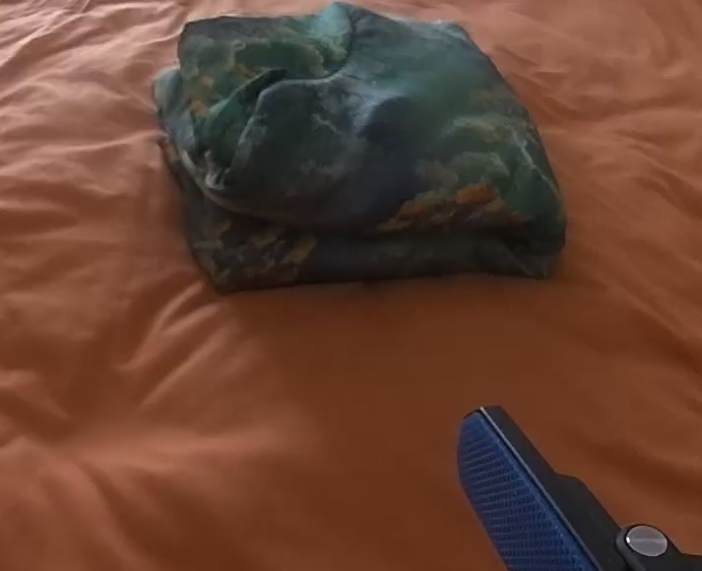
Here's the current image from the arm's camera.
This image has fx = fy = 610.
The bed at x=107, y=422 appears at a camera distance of 33.1 cm.
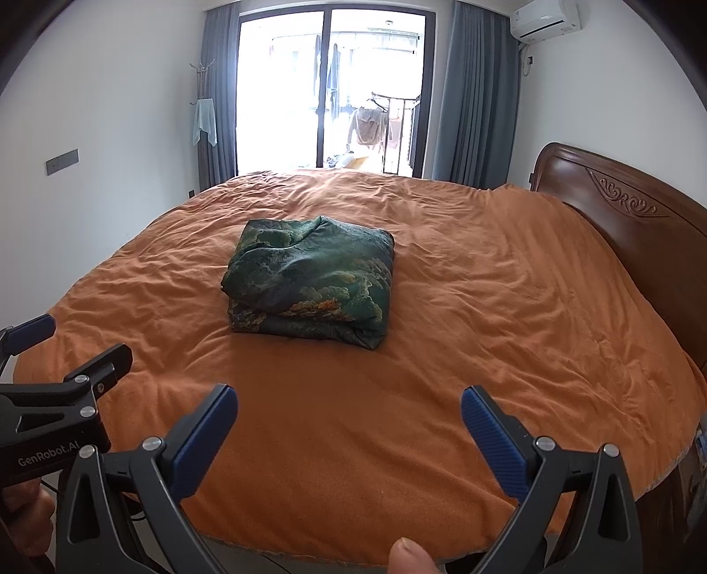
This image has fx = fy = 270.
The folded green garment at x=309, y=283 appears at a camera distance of 39.7 cm.
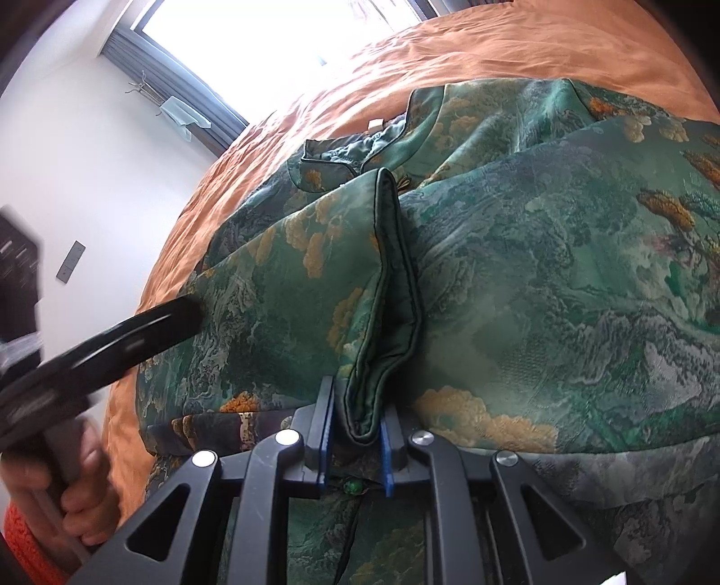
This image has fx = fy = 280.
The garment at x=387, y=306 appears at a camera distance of 11.6 cm.
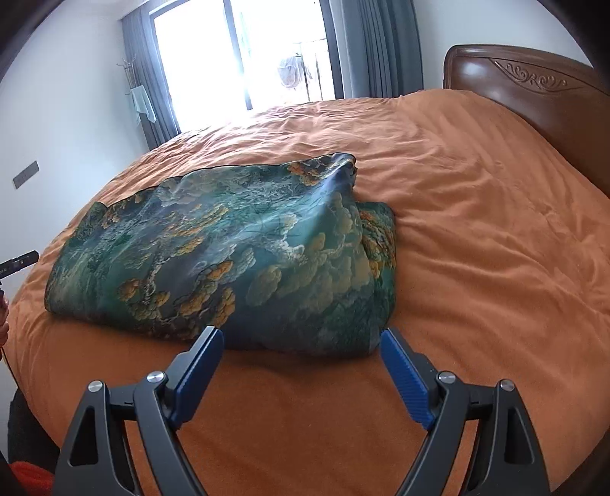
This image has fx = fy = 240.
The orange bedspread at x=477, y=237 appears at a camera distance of 23.0 cm.
